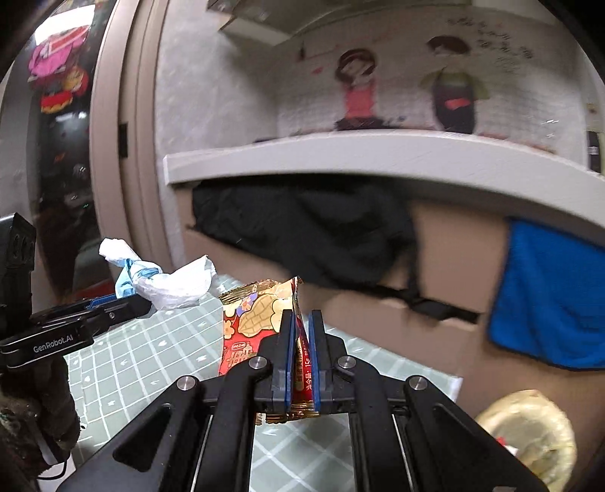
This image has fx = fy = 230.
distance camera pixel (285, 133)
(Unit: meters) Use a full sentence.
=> Relative to the camera, pixel (285, 133) sits at a depth of 1.054 meters.
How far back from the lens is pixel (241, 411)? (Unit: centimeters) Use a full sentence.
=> Seen from the camera, pixel (241, 411) lies at a depth of 5.4 centimeters.
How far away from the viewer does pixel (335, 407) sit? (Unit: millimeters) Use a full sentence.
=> The range from the camera to pixel (335, 407) is 64 millimeters.
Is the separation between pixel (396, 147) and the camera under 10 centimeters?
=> nope
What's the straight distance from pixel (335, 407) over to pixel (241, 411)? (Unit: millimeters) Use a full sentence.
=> The real-world distance between pixel (335, 407) and pixel (241, 411) is approximately 30 millimeters.
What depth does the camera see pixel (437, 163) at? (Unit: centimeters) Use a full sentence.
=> From the lens, pixel (437, 163) is about 20.7 centimeters away.
